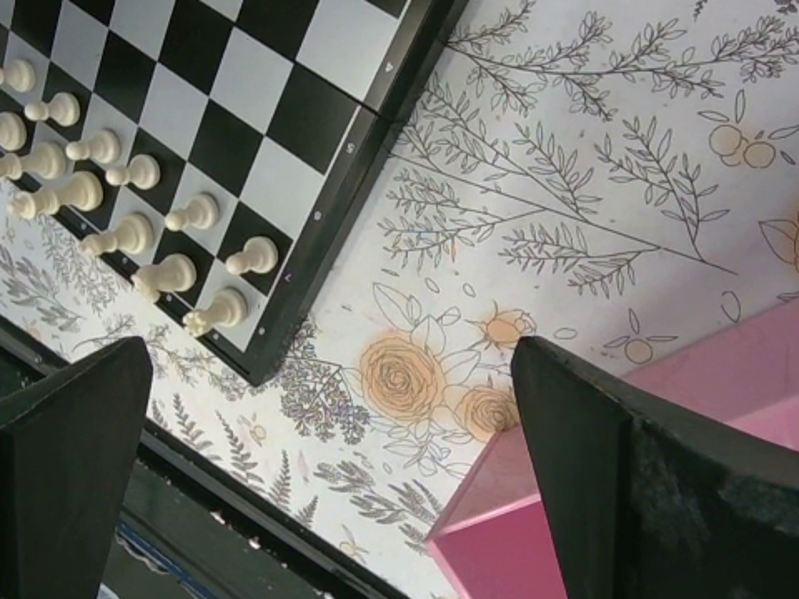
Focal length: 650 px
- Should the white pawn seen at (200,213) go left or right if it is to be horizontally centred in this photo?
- right
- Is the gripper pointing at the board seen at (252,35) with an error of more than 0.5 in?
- yes
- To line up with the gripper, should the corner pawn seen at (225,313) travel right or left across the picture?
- right
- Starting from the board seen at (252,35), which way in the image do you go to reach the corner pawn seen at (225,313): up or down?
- down
